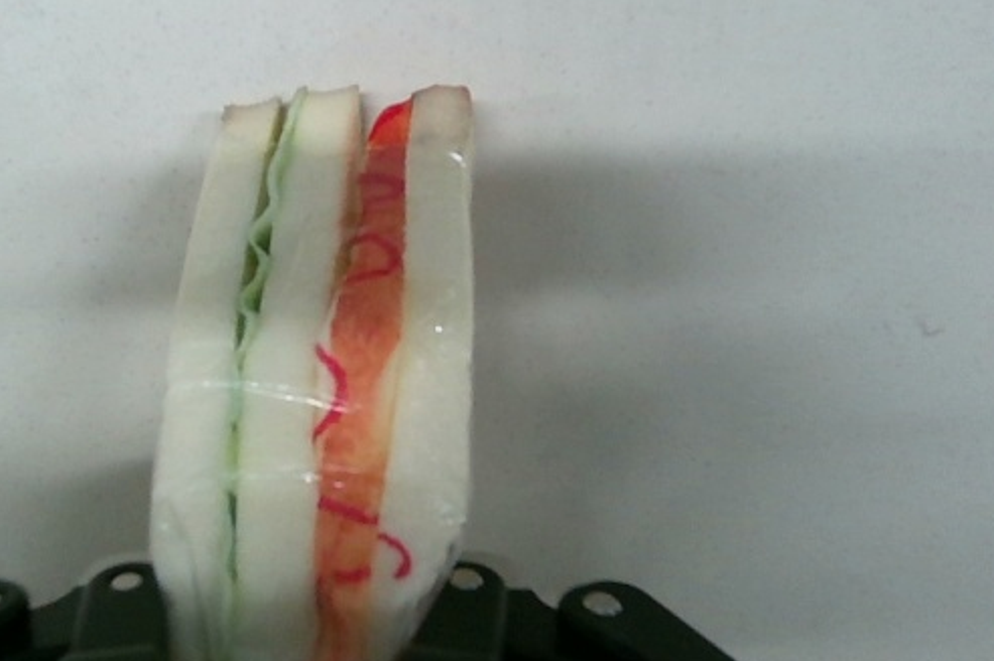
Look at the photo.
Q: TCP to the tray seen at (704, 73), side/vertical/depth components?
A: Right: 8.1 cm; up: 9.1 cm; forward: 1.8 cm
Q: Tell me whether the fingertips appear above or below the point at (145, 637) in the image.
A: Above
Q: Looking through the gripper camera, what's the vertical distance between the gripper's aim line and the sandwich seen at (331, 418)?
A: Up: 3.8 cm
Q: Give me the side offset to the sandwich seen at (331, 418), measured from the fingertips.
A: Right: 0.4 cm
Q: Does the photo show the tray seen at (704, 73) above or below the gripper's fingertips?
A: Above
